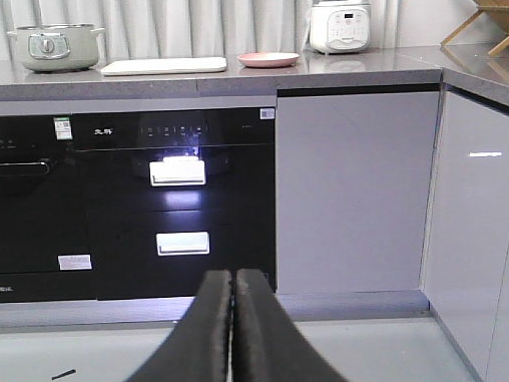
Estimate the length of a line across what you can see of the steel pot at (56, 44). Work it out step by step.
Physical size ≈ 13.7 cm
Opposite edges: (56, 24), (56, 70)
Size in pixels = 70 - 24 = 46 px
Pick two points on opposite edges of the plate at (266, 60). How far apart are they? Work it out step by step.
Physical size ≈ 17.7 cm
Opposite edges: (239, 60), (296, 60)
Size in pixels = 296 - 239 = 57 px
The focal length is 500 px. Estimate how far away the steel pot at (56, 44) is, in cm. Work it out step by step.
Distance = focal length · physical size / size in pixels = 500 · 13.7 / 46 = 148.9 cm
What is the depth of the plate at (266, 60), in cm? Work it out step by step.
Distance = focal length · physical size / size in pixels = 500 · 17.7 / 57 = 155.3 cm
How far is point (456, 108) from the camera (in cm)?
131.8
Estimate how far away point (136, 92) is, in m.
1.388
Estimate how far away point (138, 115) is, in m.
1.421
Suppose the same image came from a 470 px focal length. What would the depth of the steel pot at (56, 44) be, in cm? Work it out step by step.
Distance = focal length · physical size / size in pixels = 470 · 13.7 / 46 = 140.0 cm
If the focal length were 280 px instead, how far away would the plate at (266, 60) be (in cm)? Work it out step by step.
Distance = focal length · physical size / size in pixels = 280 · 17.7 / 57 = 86.9 cm
